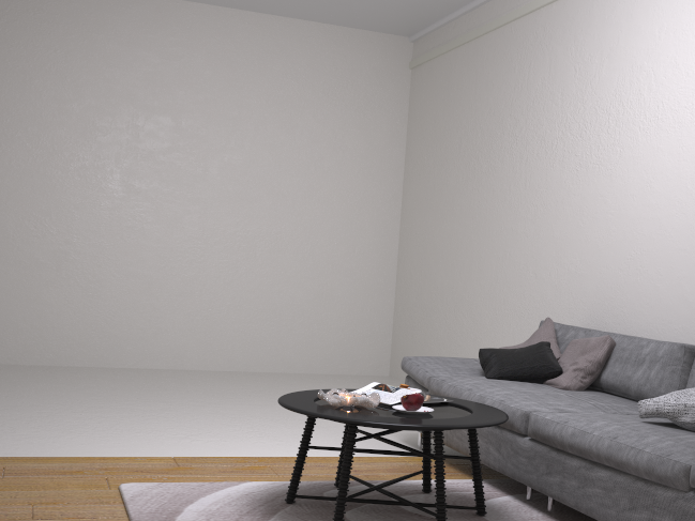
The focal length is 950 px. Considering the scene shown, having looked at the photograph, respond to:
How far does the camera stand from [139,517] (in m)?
3.55

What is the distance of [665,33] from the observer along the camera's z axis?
5242 millimetres

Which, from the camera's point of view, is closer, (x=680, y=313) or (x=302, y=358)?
(x=680, y=313)

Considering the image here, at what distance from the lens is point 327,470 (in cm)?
461

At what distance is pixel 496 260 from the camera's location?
7.02m

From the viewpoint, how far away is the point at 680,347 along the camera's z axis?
4.38 meters

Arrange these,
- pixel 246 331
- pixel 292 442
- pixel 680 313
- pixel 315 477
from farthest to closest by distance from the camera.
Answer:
1. pixel 246 331
2. pixel 292 442
3. pixel 680 313
4. pixel 315 477

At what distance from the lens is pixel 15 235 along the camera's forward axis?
795 centimetres

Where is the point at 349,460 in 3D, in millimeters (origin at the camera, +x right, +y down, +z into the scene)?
(9, 754, 3564)

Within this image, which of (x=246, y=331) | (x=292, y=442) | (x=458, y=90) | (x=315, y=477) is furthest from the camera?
(x=246, y=331)

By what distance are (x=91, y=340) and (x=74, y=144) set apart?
166 cm

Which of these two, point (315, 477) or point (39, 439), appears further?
point (39, 439)

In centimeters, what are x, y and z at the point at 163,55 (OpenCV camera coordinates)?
(-159, -177, 828)

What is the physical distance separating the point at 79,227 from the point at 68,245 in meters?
0.18

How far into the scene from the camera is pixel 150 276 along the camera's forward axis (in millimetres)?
8279

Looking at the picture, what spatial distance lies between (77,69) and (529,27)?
3.79 meters

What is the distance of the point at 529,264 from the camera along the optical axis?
653 cm

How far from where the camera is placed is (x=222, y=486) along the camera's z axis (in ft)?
13.5

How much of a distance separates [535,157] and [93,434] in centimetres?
344

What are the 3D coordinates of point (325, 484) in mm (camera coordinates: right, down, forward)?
(-100, 1008, 4264)

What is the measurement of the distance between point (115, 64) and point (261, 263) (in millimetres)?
2116

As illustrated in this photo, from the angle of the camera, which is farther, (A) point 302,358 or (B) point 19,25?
(A) point 302,358

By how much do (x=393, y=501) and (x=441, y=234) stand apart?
171 inches
